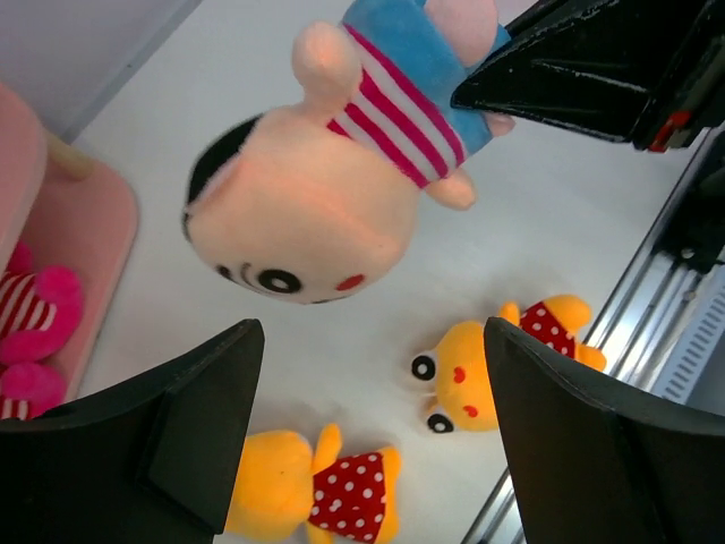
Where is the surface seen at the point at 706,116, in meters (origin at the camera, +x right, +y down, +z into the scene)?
(0.130, -0.060, 0.169)

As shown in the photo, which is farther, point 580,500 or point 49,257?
point 49,257

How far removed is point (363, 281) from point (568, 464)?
0.132 meters

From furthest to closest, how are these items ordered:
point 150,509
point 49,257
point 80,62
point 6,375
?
point 80,62 > point 49,257 > point 6,375 > point 150,509

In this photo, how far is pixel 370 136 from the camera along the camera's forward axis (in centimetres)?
18.4

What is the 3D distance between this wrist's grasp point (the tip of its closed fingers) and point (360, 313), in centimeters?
39.8

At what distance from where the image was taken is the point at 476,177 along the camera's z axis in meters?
0.581

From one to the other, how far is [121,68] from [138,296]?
1.108 feet

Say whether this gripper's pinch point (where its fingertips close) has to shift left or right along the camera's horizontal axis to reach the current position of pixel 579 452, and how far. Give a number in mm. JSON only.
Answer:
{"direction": "right", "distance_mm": 37}

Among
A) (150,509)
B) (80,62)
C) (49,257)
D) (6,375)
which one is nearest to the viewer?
(150,509)

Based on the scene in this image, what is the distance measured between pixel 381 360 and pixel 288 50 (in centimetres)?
45.2

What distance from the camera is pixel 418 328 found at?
0.542m

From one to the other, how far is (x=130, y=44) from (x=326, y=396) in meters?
0.563

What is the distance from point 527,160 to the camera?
0.585 meters

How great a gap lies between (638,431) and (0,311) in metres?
0.580

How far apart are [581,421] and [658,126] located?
0.153 meters

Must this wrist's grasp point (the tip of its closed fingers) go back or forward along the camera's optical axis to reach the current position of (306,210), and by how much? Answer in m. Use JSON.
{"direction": "forward", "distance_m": 0.029}

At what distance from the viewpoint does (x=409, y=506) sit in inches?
19.66

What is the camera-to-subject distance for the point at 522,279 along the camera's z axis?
55.3 centimetres

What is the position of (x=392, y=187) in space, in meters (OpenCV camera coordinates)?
(0.011, -0.038, 0.196)

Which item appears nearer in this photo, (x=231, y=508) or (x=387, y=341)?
(x=231, y=508)

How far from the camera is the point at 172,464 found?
0.278ft

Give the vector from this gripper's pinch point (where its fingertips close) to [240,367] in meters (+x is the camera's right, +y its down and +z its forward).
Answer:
(-0.037, 0.008, -0.023)

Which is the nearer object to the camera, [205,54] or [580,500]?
[580,500]

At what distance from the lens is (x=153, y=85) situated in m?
0.619

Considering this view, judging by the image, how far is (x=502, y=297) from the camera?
548mm

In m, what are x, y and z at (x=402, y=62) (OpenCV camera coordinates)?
(0.013, -0.082, 0.172)
